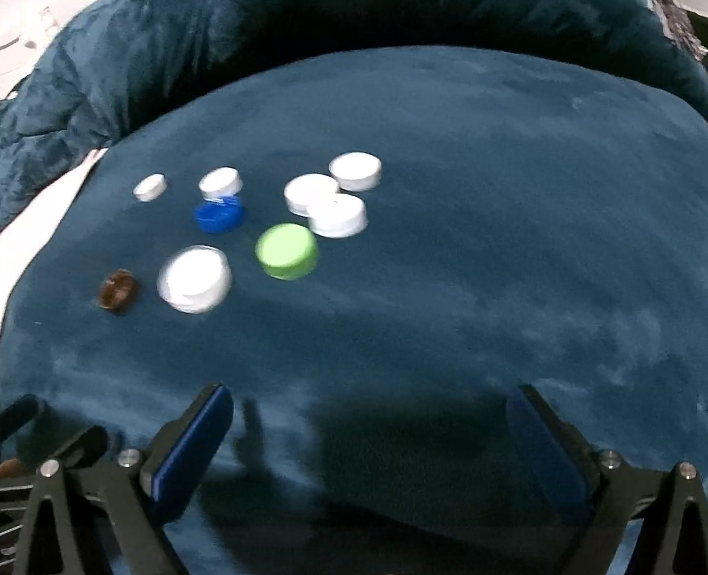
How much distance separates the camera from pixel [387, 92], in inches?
11.2 in
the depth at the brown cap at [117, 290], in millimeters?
175 mm
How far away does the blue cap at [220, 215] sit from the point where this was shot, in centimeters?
19.5 cm
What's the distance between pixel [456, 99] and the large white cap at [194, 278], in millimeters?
272 mm
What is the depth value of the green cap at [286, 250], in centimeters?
16.4 cm
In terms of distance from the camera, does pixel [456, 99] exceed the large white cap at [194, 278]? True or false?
true
